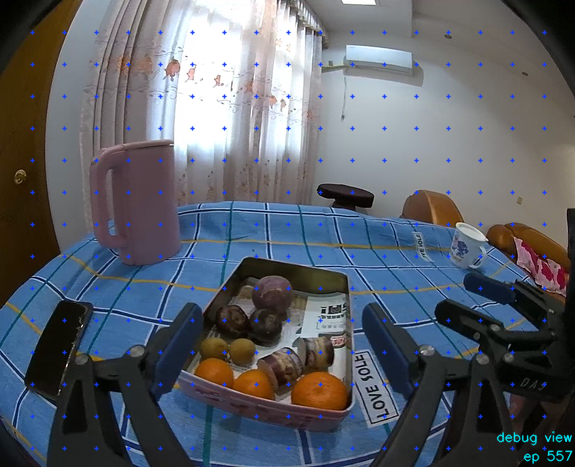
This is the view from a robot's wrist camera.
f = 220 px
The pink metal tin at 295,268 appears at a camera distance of 0.303m.
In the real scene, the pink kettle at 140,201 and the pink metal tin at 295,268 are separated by 0.272m, point to point.
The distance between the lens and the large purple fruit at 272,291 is 0.245m.
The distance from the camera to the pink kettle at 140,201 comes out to 0.304m.
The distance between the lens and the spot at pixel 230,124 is 1.270m.
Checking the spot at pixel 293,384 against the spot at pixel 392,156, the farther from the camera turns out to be the spot at pixel 392,156.
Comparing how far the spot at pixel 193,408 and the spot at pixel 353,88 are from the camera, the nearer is the spot at pixel 193,408.
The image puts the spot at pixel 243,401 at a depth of 0.131m.
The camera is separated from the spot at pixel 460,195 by 1.938m.
